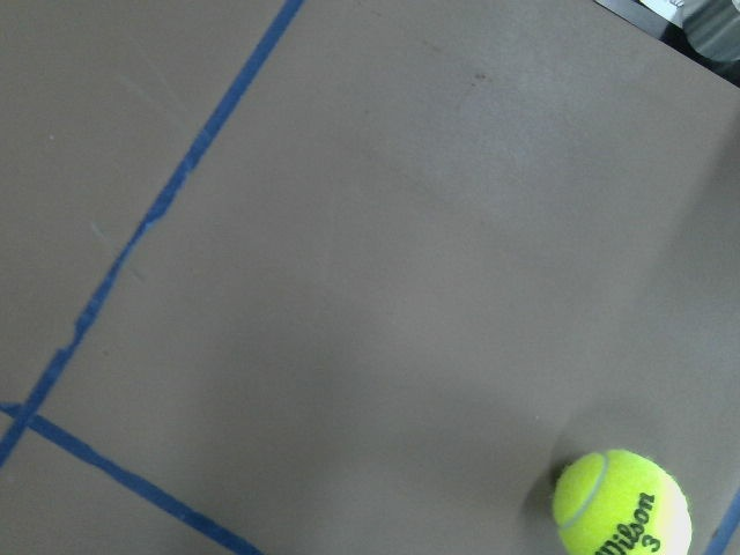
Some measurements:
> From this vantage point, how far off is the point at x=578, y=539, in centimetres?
It's 27.7cm away.
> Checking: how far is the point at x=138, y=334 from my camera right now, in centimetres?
That's 32.6cm.
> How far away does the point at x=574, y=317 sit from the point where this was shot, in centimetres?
It's about 33.0cm away.
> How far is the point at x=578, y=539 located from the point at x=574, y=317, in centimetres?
~12.5cm
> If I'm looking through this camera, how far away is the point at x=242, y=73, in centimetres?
Estimated at 33.4cm.
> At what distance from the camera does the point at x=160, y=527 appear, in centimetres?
Roughly 32.1cm from the viewpoint.
